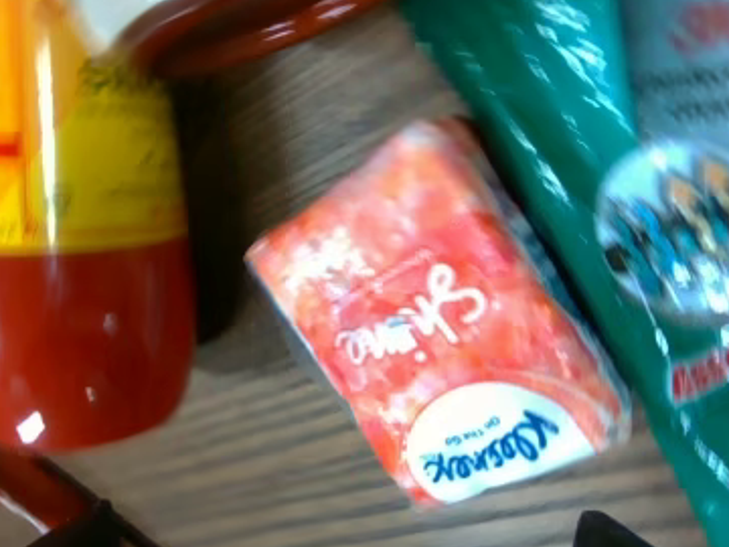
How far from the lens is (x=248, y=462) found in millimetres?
204

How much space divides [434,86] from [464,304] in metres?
0.051

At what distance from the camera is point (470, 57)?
0.445ft

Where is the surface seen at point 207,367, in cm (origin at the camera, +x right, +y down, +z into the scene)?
(-4.9, 2.9, 20.1)

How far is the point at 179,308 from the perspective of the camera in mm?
159

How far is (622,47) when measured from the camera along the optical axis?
0.120 m

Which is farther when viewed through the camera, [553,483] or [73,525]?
[553,483]

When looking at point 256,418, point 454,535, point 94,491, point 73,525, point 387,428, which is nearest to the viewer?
point 73,525

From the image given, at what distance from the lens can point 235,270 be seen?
18.5cm

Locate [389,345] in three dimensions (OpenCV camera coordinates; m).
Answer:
(0.005, 0.015, 0.137)

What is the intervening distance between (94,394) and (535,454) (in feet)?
0.323

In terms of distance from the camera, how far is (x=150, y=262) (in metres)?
0.151

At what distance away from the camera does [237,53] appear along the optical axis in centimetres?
14.2

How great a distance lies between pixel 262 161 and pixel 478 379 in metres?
0.082

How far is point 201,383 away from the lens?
0.204 meters

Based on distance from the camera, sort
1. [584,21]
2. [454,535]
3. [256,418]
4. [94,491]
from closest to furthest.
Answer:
[584,21], [454,535], [256,418], [94,491]

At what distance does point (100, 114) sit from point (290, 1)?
0.161 feet

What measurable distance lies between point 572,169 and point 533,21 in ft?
0.094

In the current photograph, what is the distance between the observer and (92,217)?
0.142 m

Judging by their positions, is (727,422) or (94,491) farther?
(94,491)

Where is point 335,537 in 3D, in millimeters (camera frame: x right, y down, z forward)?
(-9, 81, 197)

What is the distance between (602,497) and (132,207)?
0.423ft

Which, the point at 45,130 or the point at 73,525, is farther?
the point at 45,130
